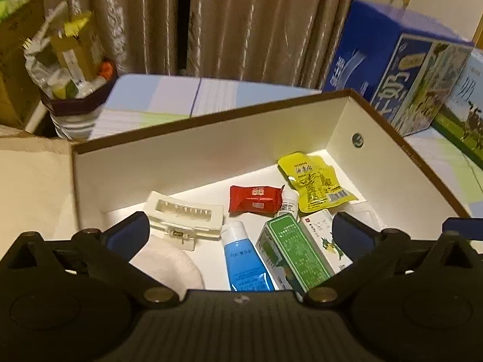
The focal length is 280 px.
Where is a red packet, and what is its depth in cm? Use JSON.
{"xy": [256, 199], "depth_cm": 31.7}
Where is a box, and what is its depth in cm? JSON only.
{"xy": [394, 170], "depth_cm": 31.2}
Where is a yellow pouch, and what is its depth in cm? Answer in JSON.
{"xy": [314, 188], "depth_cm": 34.9}
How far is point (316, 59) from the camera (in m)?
1.377
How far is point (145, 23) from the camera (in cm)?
122.9
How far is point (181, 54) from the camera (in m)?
1.405
